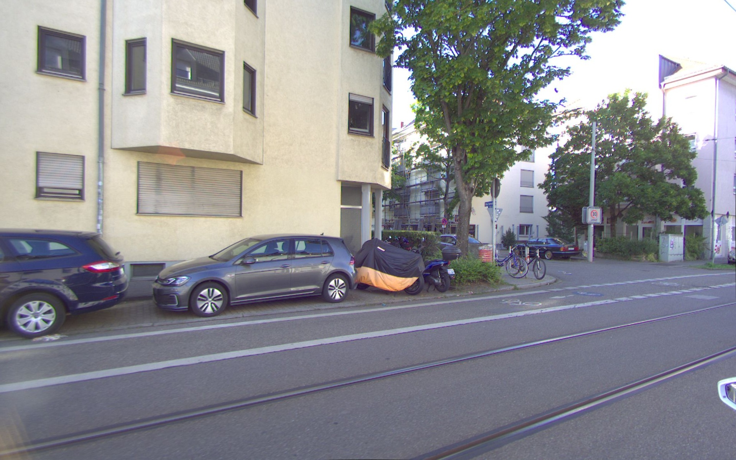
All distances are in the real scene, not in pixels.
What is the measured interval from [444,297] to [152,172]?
798 cm

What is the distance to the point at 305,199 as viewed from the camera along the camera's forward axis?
38.6 ft

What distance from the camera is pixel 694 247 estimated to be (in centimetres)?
2579

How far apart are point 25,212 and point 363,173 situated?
8644 millimetres

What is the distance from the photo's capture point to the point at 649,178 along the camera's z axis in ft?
81.0

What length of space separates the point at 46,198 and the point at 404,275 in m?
8.38

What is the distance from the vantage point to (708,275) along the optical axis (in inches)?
544

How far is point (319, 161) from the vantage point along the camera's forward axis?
470 inches

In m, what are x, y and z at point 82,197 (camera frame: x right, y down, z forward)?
(-6.79, -0.79, 8.90)

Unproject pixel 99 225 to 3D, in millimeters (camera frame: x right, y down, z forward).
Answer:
(-6515, -162, 9076)

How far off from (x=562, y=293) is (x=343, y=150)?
748 centimetres

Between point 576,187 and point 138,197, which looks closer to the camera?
point 138,197

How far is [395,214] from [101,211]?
4408 centimetres

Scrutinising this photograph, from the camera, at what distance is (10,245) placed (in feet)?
21.0

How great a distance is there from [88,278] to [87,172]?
14.7 feet

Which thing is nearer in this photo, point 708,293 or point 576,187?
point 708,293

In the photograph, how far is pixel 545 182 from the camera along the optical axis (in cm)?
2954

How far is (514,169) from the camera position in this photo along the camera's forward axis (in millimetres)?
41534

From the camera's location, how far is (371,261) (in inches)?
373

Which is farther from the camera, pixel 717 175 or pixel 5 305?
pixel 717 175

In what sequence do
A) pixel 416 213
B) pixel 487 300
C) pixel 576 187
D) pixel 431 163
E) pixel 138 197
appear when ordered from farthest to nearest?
pixel 416 213, pixel 431 163, pixel 576 187, pixel 138 197, pixel 487 300

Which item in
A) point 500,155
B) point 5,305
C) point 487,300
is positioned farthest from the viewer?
point 500,155

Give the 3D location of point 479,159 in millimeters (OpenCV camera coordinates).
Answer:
(3133, -2029, 10878)
